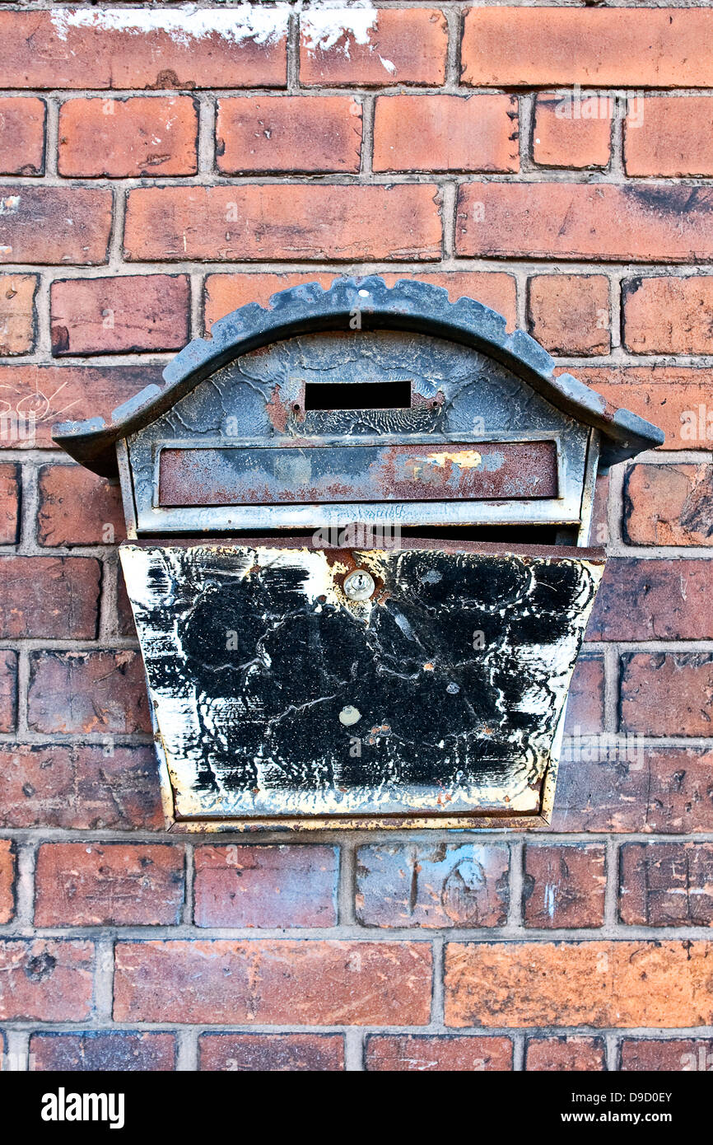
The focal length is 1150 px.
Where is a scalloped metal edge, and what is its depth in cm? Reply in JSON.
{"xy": [373, 316], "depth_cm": 73.1}
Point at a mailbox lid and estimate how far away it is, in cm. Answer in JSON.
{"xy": [358, 675], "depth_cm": 76.7}
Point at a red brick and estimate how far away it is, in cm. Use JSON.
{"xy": [284, 222], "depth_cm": 91.2}
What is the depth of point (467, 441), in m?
0.743
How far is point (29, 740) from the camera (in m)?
0.896
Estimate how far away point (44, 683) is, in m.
0.898
